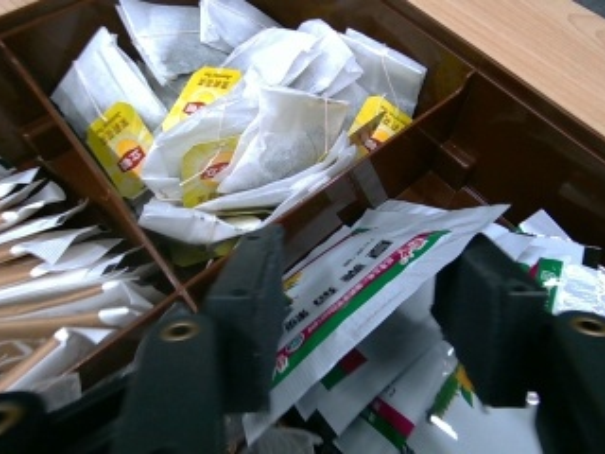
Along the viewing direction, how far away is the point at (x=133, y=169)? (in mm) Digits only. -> 165
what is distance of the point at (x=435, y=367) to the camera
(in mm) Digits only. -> 111
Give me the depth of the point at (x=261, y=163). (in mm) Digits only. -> 146
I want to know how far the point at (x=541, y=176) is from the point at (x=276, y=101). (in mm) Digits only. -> 100
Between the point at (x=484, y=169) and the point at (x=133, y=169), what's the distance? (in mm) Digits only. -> 142
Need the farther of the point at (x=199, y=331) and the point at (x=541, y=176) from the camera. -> point at (x=541, y=176)
